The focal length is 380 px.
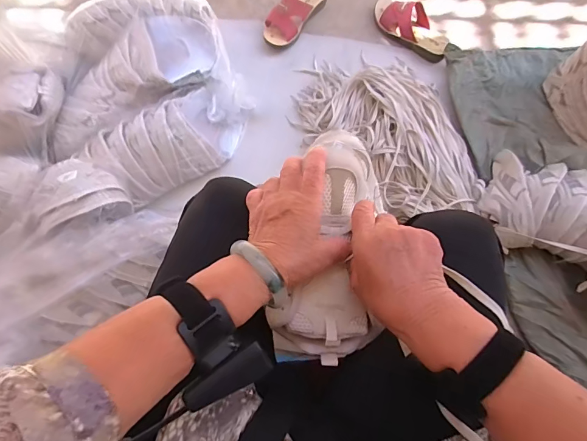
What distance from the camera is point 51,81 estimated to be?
29.53 inches

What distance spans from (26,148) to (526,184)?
0.99 meters

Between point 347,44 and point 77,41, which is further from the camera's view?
point 347,44

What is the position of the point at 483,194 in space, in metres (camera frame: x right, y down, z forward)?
(0.402, -0.055, 0.818)

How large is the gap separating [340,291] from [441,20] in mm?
970

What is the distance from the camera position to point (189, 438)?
31.7 cm

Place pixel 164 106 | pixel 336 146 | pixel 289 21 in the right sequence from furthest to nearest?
pixel 289 21
pixel 164 106
pixel 336 146

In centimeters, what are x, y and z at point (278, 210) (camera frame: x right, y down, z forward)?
(-1.3, -0.9, 34.4)

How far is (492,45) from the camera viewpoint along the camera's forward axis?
40.73 inches

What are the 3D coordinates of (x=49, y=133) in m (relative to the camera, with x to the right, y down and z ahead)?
(-0.496, -0.177, 0.772)

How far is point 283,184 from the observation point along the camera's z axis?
37.1 centimetres

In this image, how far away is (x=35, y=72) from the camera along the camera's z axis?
726 mm

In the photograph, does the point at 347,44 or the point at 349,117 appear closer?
the point at 349,117

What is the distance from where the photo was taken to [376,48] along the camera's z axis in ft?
3.33

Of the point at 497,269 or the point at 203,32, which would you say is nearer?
the point at 497,269

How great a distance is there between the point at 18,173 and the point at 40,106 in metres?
0.14

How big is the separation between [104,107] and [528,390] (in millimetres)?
825

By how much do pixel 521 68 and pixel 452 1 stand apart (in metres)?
0.28

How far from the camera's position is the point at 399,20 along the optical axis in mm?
981

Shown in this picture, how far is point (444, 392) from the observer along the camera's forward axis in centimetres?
35.6

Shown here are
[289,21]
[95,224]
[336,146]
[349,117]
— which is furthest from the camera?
[289,21]

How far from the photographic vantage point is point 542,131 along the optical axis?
922mm

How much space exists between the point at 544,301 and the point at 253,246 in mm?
743
